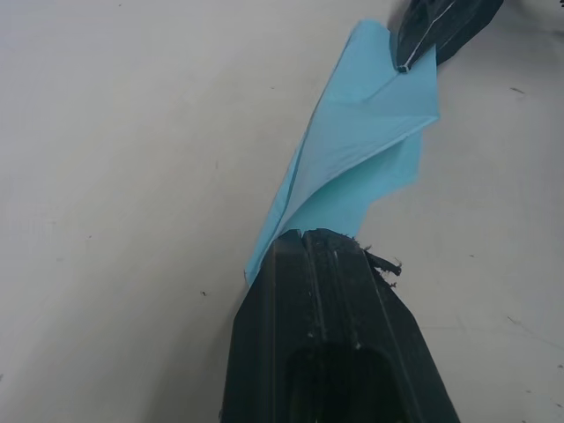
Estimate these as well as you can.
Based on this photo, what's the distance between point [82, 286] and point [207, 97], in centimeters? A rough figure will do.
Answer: 9 cm
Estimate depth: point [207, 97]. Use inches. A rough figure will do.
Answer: 6 in
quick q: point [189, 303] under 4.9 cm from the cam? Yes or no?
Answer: no
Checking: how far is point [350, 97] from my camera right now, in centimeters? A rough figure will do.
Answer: 13 cm
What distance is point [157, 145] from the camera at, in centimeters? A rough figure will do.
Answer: 13 cm
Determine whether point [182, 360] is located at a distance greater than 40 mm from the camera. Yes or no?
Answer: yes
